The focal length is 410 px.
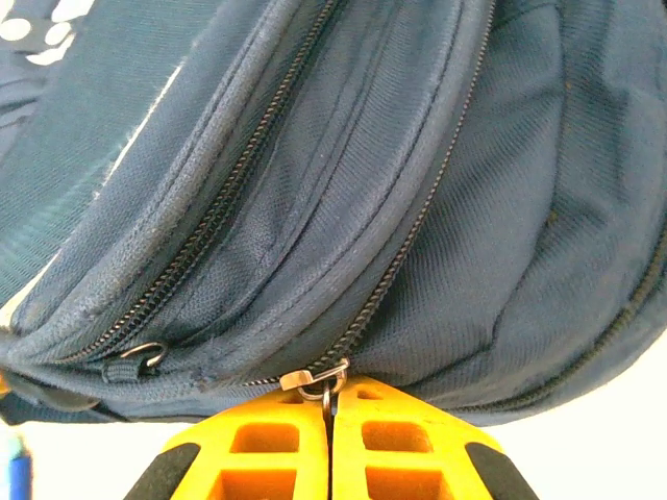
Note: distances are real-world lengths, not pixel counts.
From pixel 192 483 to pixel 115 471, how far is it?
30.5cm

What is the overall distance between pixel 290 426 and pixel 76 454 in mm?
332

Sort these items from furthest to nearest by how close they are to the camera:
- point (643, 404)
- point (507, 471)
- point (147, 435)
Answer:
point (147, 435)
point (643, 404)
point (507, 471)

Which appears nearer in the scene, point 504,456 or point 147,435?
point 504,456

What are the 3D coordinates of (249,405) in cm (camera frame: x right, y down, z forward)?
(-1.5, 2.9, 7.6)

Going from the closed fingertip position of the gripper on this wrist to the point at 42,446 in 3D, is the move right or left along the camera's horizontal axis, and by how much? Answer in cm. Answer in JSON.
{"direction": "left", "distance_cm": 23.6}

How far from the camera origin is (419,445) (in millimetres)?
69

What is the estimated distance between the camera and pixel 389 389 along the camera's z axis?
8.3cm

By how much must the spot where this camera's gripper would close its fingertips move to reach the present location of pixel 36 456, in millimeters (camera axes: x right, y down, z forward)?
(-241, 137, 239)

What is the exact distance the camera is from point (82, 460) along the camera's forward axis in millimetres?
309

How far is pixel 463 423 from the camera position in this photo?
69 mm

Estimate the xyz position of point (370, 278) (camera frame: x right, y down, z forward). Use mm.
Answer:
(8, 6, 84)

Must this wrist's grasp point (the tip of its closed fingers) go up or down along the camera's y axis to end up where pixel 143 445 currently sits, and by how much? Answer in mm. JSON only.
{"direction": "down", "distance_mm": 104}

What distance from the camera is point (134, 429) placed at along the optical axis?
0.947ft

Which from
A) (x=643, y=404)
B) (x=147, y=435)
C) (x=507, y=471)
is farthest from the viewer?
(x=147, y=435)

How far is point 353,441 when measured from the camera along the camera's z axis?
64 mm

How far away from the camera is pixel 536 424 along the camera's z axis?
18.3 centimetres

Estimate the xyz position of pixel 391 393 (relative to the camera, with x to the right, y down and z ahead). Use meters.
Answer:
(0.012, 0.029, 0.081)

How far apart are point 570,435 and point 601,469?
1.6 centimetres

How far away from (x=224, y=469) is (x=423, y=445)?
0.032m

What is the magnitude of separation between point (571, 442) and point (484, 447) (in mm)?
150

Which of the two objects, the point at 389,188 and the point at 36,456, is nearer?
the point at 389,188

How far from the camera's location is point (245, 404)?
0.076m

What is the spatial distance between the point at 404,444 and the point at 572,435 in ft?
0.480

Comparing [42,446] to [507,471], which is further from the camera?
[42,446]

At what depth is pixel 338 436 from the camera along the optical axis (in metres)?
0.065

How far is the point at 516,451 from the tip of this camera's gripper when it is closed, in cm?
13.7
